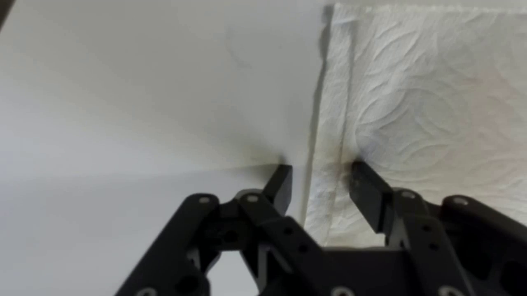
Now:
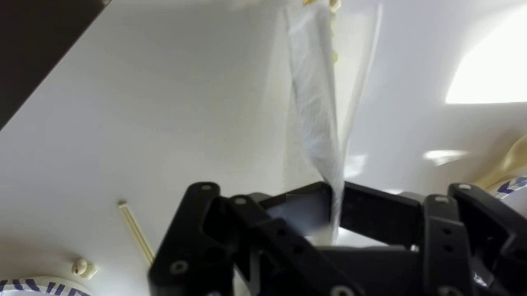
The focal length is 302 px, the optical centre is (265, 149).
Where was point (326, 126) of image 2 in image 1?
moved
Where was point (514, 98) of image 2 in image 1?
out of view
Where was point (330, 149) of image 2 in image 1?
moved
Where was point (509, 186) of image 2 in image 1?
out of view
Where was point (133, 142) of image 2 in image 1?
[84, 250]
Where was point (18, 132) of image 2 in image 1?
out of view
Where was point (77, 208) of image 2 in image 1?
out of view
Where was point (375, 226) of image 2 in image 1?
on the gripper
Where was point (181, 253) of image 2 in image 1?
on the gripper
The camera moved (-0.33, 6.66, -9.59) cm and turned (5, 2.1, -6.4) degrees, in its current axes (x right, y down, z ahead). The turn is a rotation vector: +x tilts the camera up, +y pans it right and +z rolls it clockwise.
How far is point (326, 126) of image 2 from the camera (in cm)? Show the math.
In image 1: it moved, so can't triangulate
Depth by eye ~ 13.4 cm
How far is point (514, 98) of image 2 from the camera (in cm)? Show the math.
In image 1: out of view, so can't triangulate
Depth by eye ~ 27.8 cm
